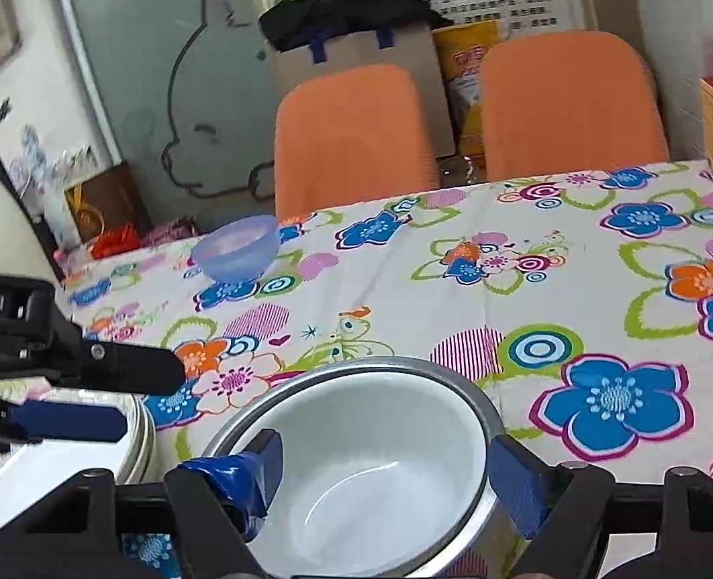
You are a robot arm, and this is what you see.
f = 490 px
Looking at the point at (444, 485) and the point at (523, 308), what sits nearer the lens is the point at (444, 485).
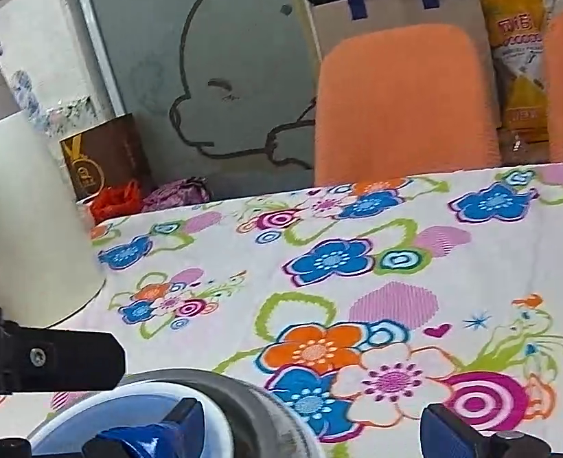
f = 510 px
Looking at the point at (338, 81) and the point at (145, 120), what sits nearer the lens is the point at (338, 81).
